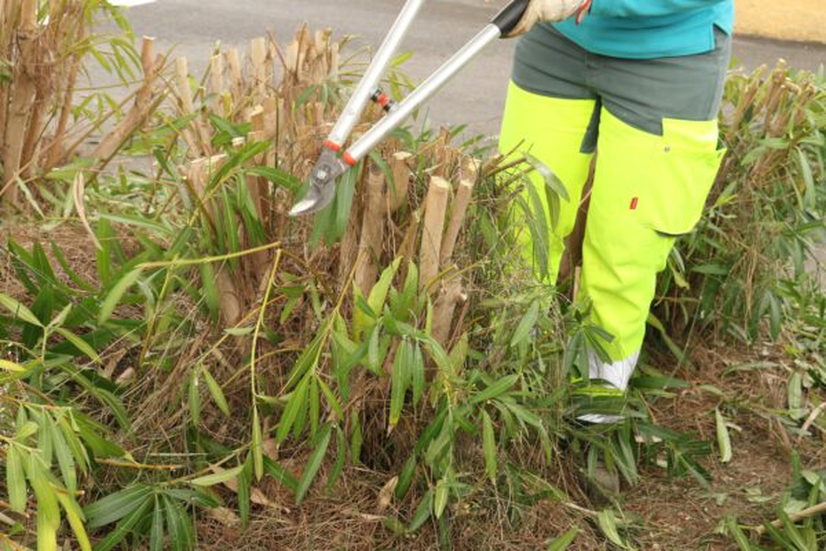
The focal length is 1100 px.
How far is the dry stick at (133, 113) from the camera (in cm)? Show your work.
Edges: (154, 38), (94, 173)
Real size ≈ 43.1 cm
Apparent size = √((154 - 94)² + (173 - 38)²) = 148 px
Distance from the camera = focal length × real size / apparent size = 1100 × 43.1 / 148 = 320.3 cm
